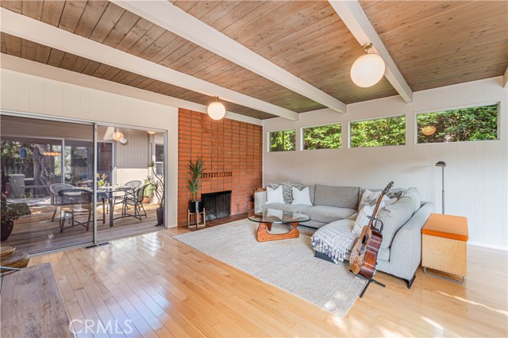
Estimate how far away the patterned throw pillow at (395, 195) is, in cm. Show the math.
Endpoints: (386, 194), (403, 192)
Real span ≈ 27.6 cm
Apparent span = sqrt((403 - 386)^2 + (194 - 192)^2) = 17 px
Focal length ≈ 220 px
Depth = focal length * real span / apparent span = 220 * 27.6 / 17 = 357.2 cm
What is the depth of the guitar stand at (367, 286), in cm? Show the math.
Endpoints: (359, 296), (385, 284)
Real span ≈ 31.3 cm
Apparent span = sqrt((385 - 359)^2 + (296 - 284)^2) = 29 px
Depth = focal length * real span / apparent span = 220 * 31.3 / 29 = 237.4 cm
